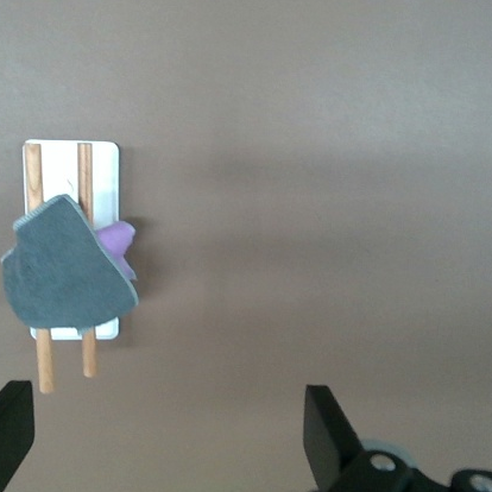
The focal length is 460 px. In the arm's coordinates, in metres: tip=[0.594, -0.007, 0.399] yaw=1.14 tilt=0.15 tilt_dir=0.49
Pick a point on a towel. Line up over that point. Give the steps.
Towel: pixel (68, 277)
Going straight down, the gripper lands at: (151, 229)
Error right in the picture ≈ -0.079 m
Error up in the picture ≈ -0.020 m
Picture right, in the arm's axes = (cos(yaw), sin(yaw)) = (cos(1.14), sin(1.14)) = (0.418, 0.909)
Picture up, in the arm's axes = (-sin(yaw), cos(yaw)) = (-0.909, 0.418)
Move = error right * picture right + error up * picture up = -0.079 * (0.418, 0.909) + (-0.020) * (-0.909, 0.418) = (-0.015, -0.080) m
Goal = tip + move = (0.594, -0.007) + (-0.015, -0.080) = (0.579, -0.087) m
Length of the move = sqrt((-0.015)^2 + (-0.080)^2) = 0.081 m
Lined up to begin with (within 0.02 m)? 0.081 >= 0.02, so no
